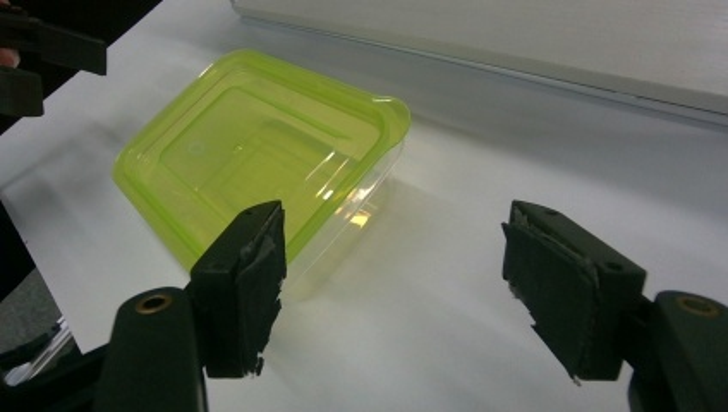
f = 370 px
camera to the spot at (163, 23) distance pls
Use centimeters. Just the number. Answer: 41.5
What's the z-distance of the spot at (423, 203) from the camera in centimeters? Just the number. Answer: 19.4
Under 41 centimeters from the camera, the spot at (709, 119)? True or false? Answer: true
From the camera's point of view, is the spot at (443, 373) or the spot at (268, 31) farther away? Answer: spot at (268, 31)
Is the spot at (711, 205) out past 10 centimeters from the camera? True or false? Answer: true
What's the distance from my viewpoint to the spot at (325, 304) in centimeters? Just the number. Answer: 18.3
